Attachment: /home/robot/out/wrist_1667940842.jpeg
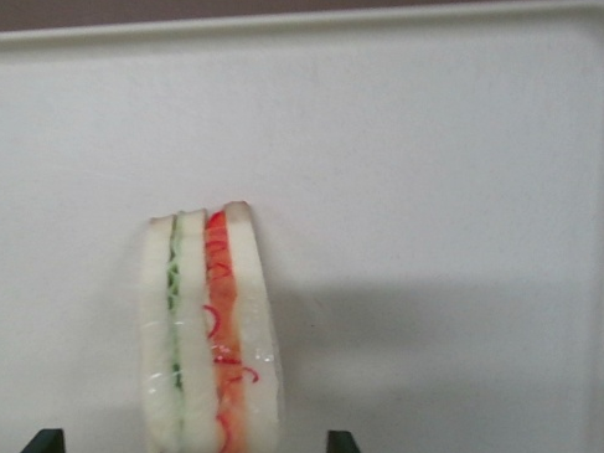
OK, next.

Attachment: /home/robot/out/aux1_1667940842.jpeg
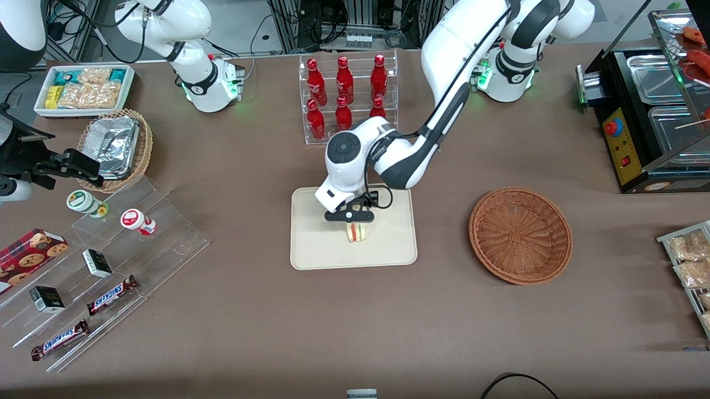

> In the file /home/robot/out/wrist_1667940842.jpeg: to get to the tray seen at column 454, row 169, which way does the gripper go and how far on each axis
Right by 11.4 cm, up by 9.6 cm, forward by 7.3 cm.
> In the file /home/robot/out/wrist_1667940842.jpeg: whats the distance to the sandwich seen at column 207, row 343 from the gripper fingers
Around 3.3 cm.
